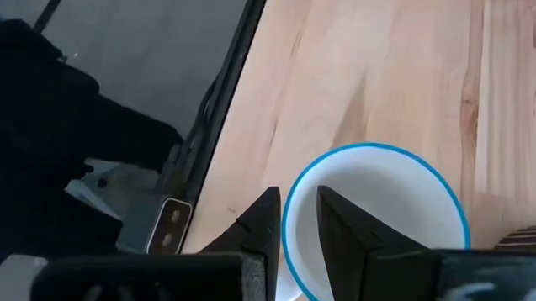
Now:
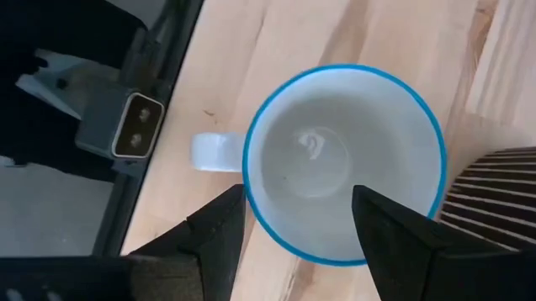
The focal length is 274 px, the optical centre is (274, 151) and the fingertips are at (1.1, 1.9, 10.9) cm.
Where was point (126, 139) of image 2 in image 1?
[159, 240]
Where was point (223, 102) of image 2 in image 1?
[244, 199]
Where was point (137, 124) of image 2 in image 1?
[169, 225]
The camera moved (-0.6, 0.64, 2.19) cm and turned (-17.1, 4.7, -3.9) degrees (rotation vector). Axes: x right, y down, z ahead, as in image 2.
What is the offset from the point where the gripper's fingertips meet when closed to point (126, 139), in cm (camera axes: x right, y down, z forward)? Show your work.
Match in image 1: (159, 240)
Lens distortion: small
Corrected for the turn = (159, 240) rotated by (17.1, -4.7, 3.9) degrees = (135, 148)
Disparity in x = 135 - 126 = 9 px, too small to triangulate
Depth ≈ 17.6 cm
Right of the camera = (x - centre x) · depth / focal length = (126 - 274) · 17.6 / 274 = -9.5 cm
Down from the camera = (y - centre y) · depth / focal length = (139 - 151) · 17.6 / 274 = -0.8 cm
From the fingertips = (right, down, depth) - fingertips = (-9.5, -0.8, 17.6) - (1.1, 1.9, 10.9) = (-10.6, -2.7, 6.7) cm
Would closing now pinch that exact spot? no
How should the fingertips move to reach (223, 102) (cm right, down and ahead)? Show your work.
Match in image 1: (244, 199)
Lens distortion: small
Corrected for the turn = (244, 199) rotated by (17.1, -4.7, 3.9) degrees = (221, 114)
Disparity in y = 114 - 102 = 12 px
Pixels from centre = 114 - 151 = -37 px
Depth = (focal length · move down - pixels from centre · move ahead) / disparity = (274 · 0.64 - (-37) · 2.19) / 12 = (175.36 - (-81.03)) / 12 = 256.39 / 12 = 21.4 cm
Right of the camera = (x - centre x) · depth / focal length = (223 - 274) · 21.4 / 274 = -4.0 cm
Down from the camera = (y - centre y) · depth / focal length = (102 - 151) · 21.4 / 274 = -3.8 cm
From the fingertips = (right, down, depth) - fingertips = (-4.0, -3.8, 21.4) - (1.1, 1.9, 10.9) = (-5.1, -5.7, 10.5) cm
Would closing now pinch that exact spot? no
